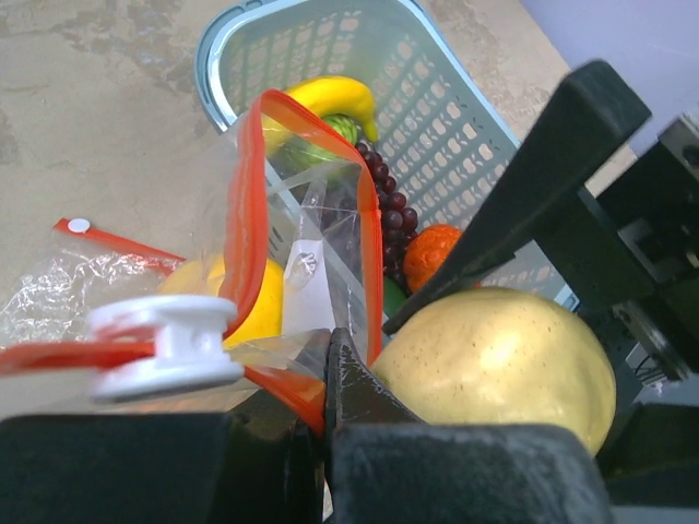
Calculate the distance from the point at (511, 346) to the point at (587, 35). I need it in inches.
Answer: It's about 28.9 in.
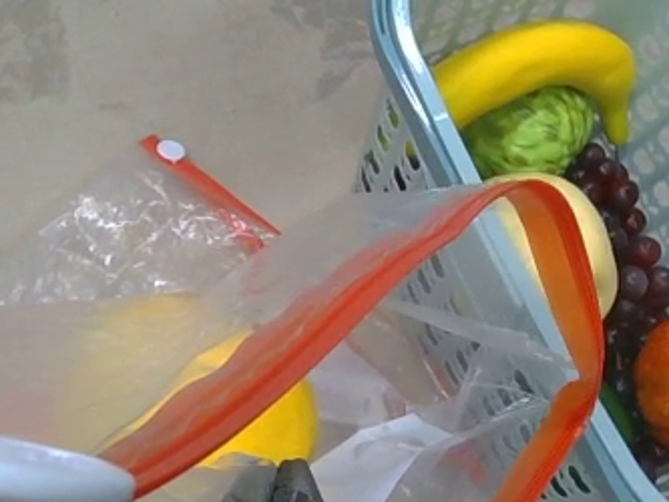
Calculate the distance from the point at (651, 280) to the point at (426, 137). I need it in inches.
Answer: It's about 7.2 in.
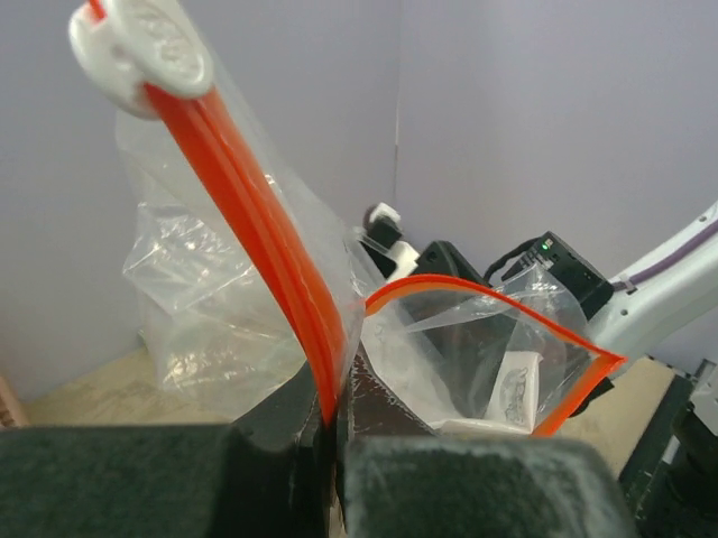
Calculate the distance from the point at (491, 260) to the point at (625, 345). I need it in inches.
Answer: It's about 25.9 in.
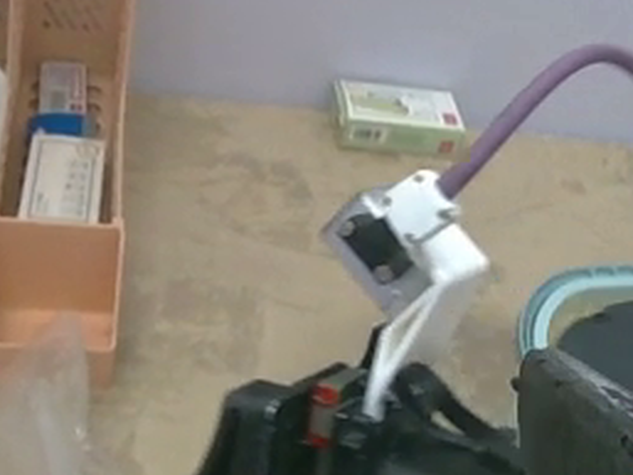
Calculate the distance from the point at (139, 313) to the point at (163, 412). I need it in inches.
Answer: It's about 3.2 in.
